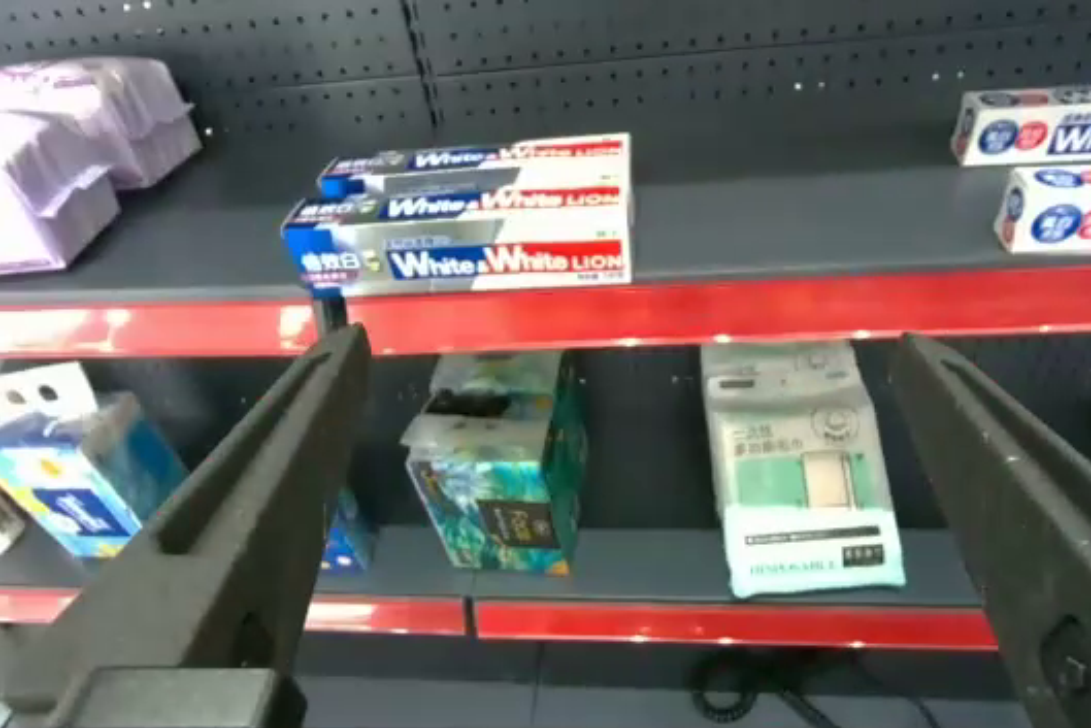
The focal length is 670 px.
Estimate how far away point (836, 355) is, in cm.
76.7
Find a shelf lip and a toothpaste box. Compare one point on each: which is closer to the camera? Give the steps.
Shelf lip: at (881, 627), depth ≈ 66.2 cm
Toothpaste box: at (510, 238), depth ≈ 41.1 cm
Depths: 41.1 < 66.2
Closer: toothpaste box
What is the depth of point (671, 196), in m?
0.491
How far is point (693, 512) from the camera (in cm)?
77.8
